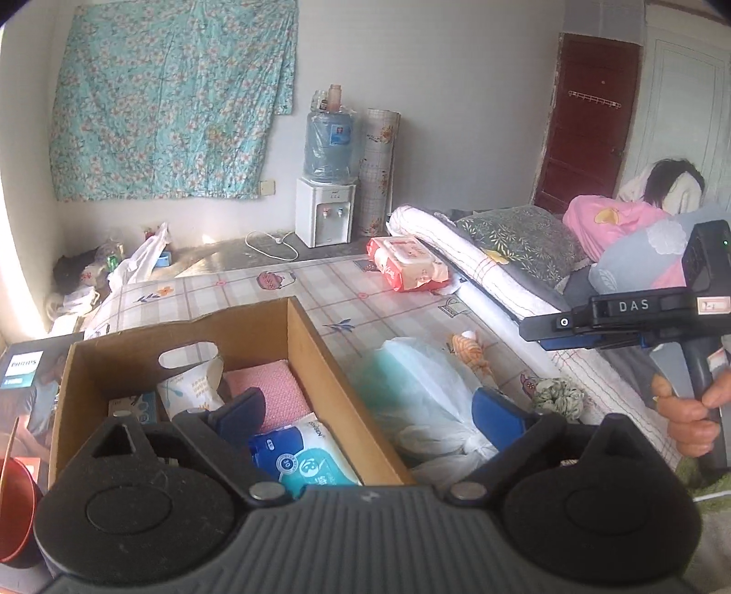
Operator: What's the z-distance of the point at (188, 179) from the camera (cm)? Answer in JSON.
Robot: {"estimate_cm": 151.5}
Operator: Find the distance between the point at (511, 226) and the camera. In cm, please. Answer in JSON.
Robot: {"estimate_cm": 74.4}
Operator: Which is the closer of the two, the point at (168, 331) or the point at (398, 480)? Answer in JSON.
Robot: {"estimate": "point at (398, 480)"}
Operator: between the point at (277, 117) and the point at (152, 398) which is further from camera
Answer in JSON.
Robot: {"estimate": "point at (277, 117)"}
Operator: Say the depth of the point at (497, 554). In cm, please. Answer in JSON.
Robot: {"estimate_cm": 4.2}
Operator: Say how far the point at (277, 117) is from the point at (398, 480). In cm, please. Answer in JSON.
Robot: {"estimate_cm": 185.3}
